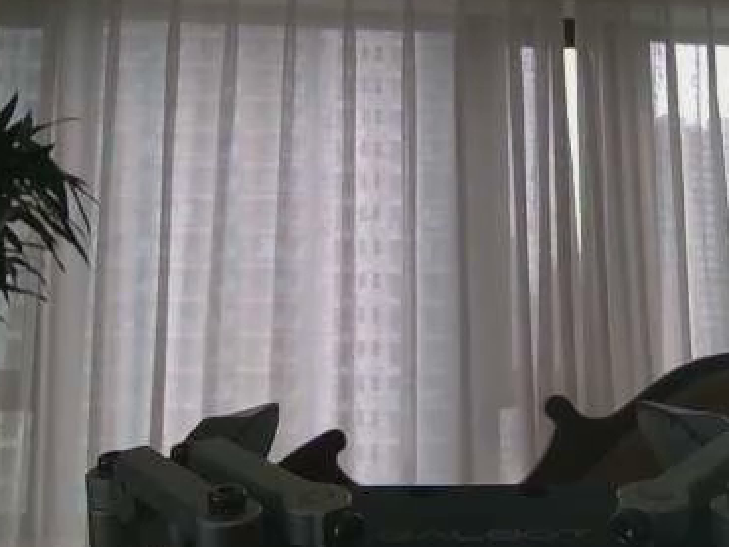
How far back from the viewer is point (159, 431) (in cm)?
232.5

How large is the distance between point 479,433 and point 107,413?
1.102 m

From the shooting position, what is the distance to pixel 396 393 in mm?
2380

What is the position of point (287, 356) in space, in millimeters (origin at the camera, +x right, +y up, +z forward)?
(-227, -246, 2375)

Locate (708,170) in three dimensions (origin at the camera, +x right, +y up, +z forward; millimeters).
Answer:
(1155, 345, 2515)

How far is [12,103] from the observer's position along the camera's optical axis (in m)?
1.782

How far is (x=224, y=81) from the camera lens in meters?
2.446

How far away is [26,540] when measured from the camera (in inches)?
91.75

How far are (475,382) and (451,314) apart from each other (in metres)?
0.218

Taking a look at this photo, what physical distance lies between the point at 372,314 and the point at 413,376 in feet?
0.740

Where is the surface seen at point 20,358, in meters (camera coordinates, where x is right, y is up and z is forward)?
(-1.012, -0.248, 2.380)

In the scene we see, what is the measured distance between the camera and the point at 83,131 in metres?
2.422

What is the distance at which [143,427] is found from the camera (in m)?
2.338

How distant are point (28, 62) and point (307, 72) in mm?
854

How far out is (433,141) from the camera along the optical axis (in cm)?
246.1

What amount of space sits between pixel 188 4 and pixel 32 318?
1.077 m

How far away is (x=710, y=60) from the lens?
8.381 feet

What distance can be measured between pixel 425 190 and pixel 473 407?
691mm
